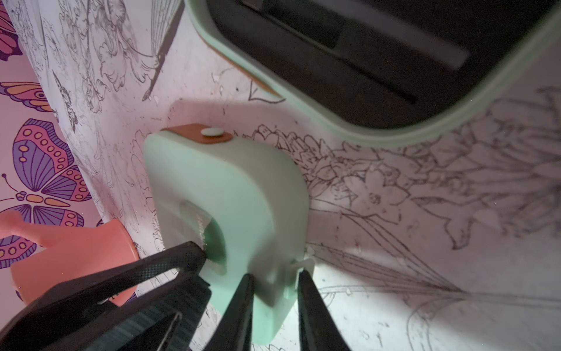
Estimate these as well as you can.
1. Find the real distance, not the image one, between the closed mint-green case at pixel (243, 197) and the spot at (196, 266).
6.3 centimetres
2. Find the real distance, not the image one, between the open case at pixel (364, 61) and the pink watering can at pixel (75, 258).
42.0 centimetres
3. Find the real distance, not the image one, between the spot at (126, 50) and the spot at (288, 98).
16.6 centimetres
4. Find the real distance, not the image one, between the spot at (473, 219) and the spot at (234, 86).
10.6 centimetres
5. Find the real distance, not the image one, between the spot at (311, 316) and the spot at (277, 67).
8.2 centimetres
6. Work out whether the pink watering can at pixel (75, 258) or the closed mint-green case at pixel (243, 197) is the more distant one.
the pink watering can
